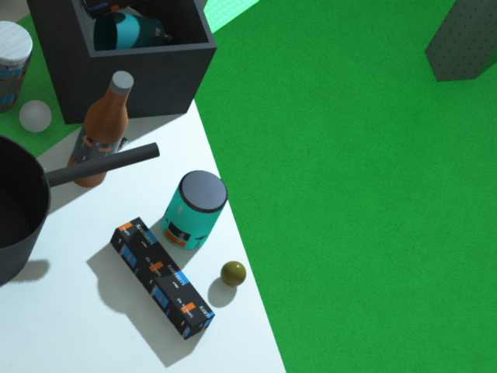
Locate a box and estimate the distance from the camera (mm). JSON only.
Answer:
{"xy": [161, 278], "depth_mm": 2508}

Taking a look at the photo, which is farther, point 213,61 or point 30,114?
point 213,61

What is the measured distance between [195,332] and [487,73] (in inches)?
71.79

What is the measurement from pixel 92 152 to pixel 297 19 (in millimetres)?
1605

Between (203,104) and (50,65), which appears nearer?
(50,65)

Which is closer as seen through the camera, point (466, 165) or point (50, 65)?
point (50, 65)

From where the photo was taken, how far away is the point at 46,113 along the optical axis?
259.9 cm

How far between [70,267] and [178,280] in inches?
6.20

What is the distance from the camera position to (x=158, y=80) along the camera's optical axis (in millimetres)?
2628

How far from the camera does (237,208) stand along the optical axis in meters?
3.713

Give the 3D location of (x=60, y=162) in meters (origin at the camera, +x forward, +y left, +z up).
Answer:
(2.614, 0.280, 0.035)

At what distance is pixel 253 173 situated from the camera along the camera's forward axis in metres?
3.778

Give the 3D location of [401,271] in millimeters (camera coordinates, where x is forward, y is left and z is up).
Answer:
(3752, -326, -182)

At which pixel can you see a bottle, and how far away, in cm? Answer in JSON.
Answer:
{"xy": [102, 127], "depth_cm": 248.7}

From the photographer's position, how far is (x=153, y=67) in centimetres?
259.4

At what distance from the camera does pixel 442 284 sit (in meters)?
3.767

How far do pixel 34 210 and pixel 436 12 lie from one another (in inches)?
75.68

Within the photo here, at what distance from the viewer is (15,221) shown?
252.7cm

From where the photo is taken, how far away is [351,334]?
362.4cm
